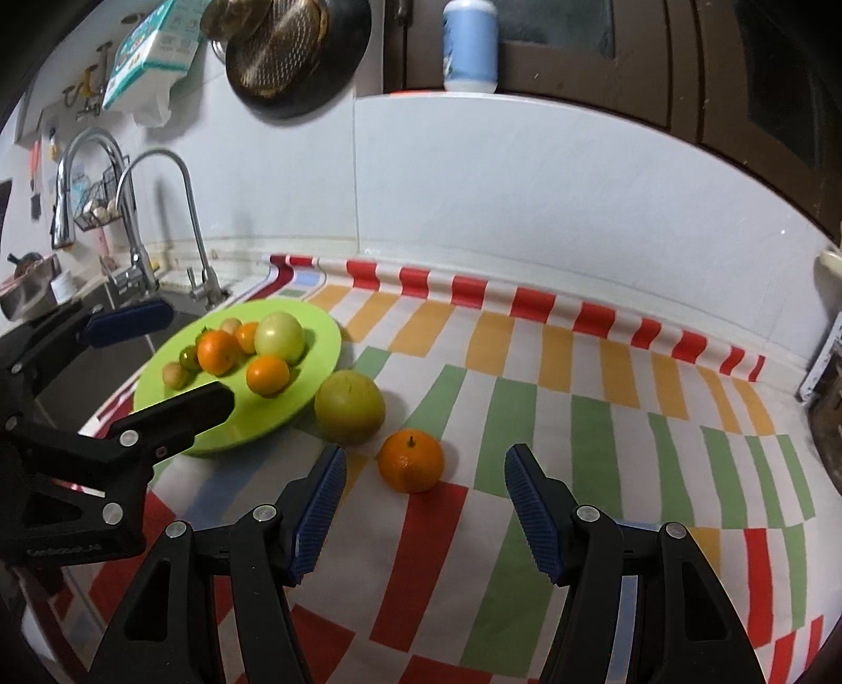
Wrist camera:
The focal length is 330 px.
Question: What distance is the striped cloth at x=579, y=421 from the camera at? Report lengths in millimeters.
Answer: 241 millimeters, roughly.

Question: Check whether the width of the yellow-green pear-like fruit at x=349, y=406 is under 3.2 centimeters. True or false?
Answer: false

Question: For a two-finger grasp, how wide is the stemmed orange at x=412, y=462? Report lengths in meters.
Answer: I'd say 0.040 meters.

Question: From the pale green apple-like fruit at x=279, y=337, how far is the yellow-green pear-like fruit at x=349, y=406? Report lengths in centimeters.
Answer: About 11.1 centimeters apart.

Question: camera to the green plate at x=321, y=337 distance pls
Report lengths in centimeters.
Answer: 29.7 centimeters, roughly.

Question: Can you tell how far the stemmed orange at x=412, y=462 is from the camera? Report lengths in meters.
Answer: The camera is 0.179 meters from the stemmed orange at x=412, y=462.

